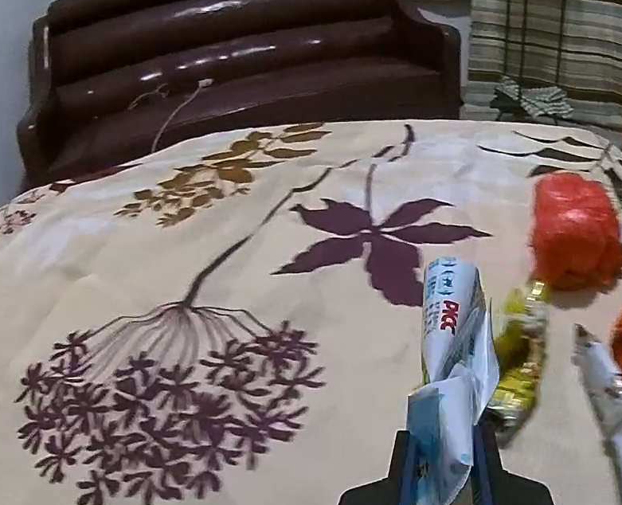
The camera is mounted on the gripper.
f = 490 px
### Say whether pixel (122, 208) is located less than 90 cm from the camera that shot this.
yes

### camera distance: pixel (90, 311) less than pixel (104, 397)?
no

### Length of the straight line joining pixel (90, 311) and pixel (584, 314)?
27.8 cm

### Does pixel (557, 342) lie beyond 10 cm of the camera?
yes

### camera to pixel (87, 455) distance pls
18.7 cm

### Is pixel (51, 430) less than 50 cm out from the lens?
yes

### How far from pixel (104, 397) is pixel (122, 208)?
22.9 cm

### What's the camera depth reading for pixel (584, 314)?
21.5 cm

